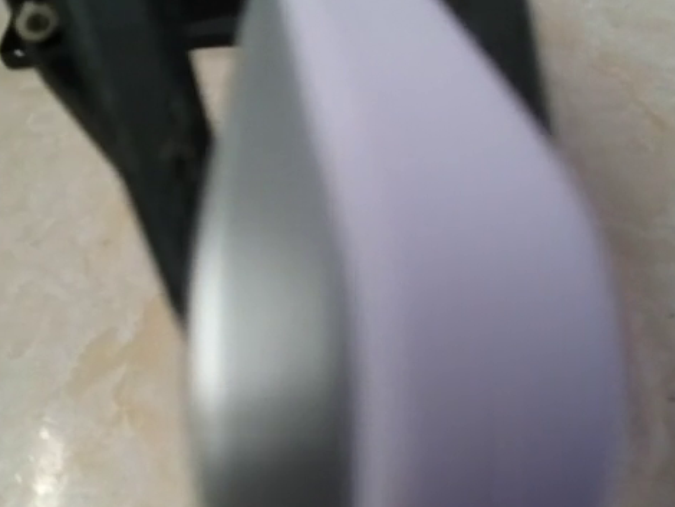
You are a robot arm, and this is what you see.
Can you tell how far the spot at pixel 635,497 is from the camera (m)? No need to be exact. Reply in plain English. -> The camera's distance to the spot at pixel 635,497 comes out to 0.20 metres.
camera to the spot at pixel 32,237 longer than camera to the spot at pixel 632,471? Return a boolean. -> true
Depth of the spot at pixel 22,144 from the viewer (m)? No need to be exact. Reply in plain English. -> The camera sees the spot at pixel 22,144 at a depth of 0.32 metres.
